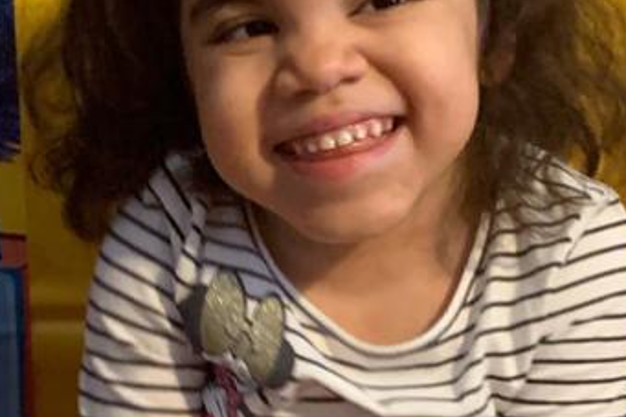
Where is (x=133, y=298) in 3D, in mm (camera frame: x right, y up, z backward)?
(-99, -49, -851)

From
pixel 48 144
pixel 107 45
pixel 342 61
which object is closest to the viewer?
pixel 342 61

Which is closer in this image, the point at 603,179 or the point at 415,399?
the point at 415,399

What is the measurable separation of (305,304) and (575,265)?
0.15 m

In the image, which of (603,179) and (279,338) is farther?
(603,179)

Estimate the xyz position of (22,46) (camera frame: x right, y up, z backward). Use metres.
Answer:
(-0.20, 0.11, -1.04)

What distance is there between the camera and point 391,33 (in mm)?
748

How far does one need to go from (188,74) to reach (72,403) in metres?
0.39

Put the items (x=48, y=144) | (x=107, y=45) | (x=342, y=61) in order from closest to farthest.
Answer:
1. (x=342, y=61)
2. (x=107, y=45)
3. (x=48, y=144)

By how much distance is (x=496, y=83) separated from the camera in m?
0.87

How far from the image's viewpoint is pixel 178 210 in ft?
2.81

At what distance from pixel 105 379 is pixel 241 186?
15 cm

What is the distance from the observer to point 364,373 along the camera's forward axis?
0.84 m

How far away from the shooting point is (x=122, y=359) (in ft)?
2.82

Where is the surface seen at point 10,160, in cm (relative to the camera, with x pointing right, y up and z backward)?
(-21, 3, -107)

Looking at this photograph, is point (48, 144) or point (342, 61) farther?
point (48, 144)

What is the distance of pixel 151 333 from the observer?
33.6 inches

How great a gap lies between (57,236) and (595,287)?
0.42m

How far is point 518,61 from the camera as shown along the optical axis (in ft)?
2.86

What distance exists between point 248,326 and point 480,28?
203mm

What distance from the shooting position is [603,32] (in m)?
0.99

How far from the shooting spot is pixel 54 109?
104 centimetres

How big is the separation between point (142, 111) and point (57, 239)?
218mm
